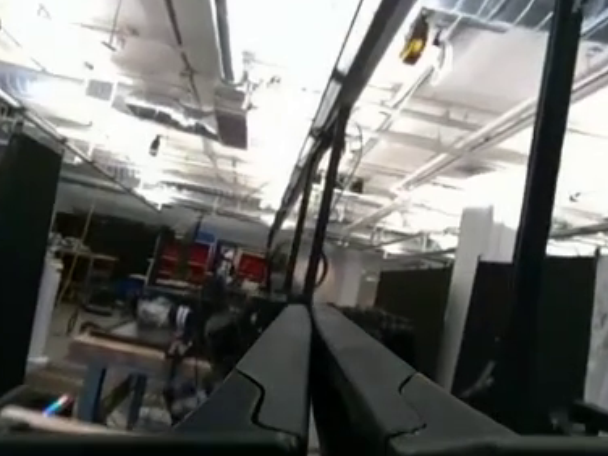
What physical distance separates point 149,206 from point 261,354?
228.02 inches

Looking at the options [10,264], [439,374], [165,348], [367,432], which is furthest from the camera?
[439,374]

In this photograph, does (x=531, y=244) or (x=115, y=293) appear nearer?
(x=531, y=244)

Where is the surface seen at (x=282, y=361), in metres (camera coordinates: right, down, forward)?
(-0.003, 0.020, 0.077)

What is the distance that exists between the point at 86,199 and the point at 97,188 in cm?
17.2

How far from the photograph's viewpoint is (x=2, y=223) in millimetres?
3267

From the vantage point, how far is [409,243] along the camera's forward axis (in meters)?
5.814

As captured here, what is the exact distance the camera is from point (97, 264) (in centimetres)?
541.9

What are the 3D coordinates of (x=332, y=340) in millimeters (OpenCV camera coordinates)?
(5, 19, 87)

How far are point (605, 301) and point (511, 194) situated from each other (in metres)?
2.570

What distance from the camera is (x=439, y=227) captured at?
5855mm

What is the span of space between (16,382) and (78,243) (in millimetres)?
2263

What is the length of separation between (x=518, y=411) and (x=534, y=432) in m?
0.047

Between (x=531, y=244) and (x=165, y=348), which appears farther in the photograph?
(x=165, y=348)

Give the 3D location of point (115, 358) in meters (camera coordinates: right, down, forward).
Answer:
(-0.657, 0.453, 1.765)

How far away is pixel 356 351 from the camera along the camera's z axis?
81mm

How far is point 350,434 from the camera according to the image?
75 mm

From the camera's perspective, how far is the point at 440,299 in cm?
506.7

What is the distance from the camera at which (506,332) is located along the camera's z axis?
0.777 meters

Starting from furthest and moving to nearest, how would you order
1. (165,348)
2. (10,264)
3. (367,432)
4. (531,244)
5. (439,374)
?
1. (439,374)
2. (10,264)
3. (165,348)
4. (531,244)
5. (367,432)

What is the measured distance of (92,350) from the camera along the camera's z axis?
1.755 metres

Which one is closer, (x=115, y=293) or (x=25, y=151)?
(x=25, y=151)

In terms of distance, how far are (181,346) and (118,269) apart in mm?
3817
